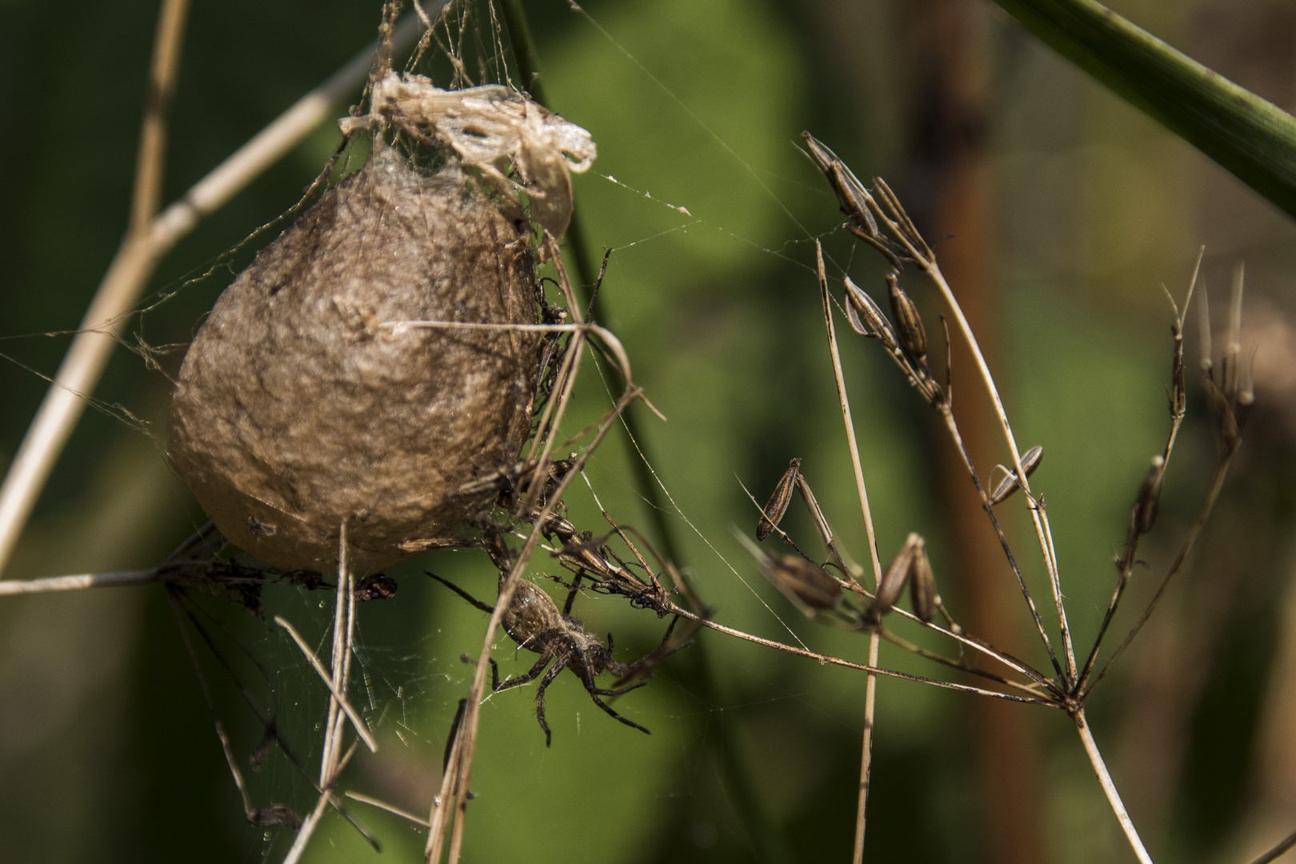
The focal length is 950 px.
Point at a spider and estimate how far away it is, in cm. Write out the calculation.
Pixel: (562, 650)
Edges: (426, 571), (641, 686)
Size in pixels = √((641 - 426)² + (686 - 571)²) = 244 px
Physical size ≈ 1.5 cm
Distance = focal length · physical size / size in pixels = 950 · 1.5 / 244 = 5.8 cm
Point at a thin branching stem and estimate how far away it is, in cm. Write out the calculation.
Pixel: (1133, 531)
Edges: (1082, 690), (1203, 248)
Size in pixels = √((1203 - 1082)² + (690 - 248)²) = 458 px
Physical size ≈ 2.1 cm
Distance = focal length · physical size / size in pixels = 950 · 2.1 / 458 = 4.4 cm
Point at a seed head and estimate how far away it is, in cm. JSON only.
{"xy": [907, 320], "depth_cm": 4.8}
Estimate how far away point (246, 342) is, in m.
0.05
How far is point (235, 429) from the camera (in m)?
0.05
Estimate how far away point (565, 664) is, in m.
0.06
